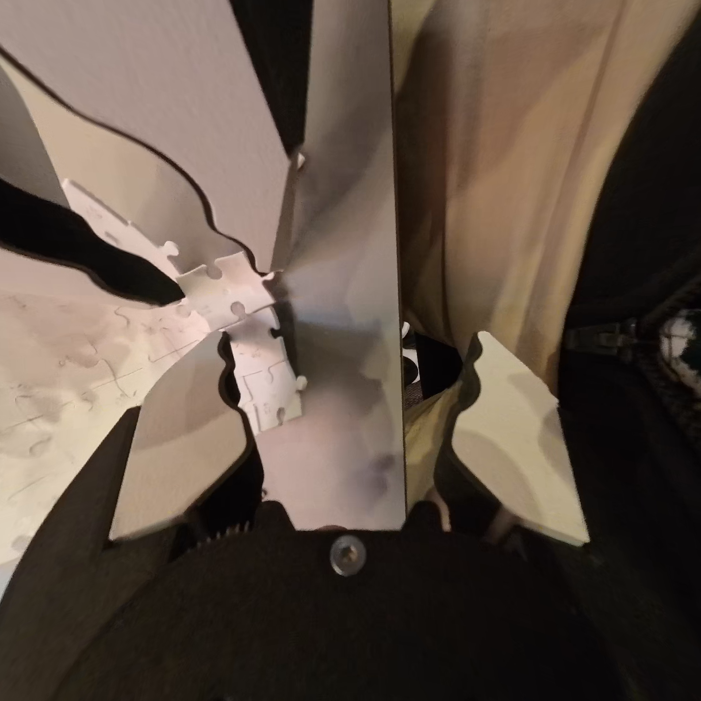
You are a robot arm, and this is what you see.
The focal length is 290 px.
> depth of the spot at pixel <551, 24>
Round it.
11 centimetres from the camera.
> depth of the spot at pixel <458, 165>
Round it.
14 centimetres from the camera.
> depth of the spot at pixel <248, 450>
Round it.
7 centimetres from the camera.
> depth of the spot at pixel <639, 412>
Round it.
8 centimetres from the camera.
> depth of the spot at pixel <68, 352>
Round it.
12 centimetres from the camera.
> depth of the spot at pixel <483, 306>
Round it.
16 centimetres from the camera.
